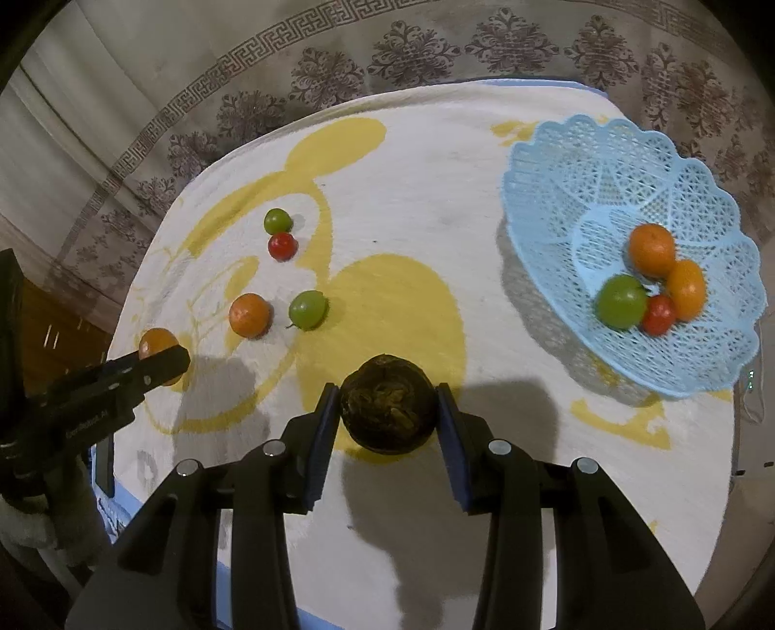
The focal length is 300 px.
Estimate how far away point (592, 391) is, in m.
0.14
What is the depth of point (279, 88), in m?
0.38
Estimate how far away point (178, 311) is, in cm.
31.8
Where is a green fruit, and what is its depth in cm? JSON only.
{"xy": [623, 300], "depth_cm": 13.2}
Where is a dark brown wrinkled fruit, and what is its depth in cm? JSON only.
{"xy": [388, 399], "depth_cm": 10.2}
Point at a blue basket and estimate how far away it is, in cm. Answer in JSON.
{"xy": [582, 182], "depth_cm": 18.2}
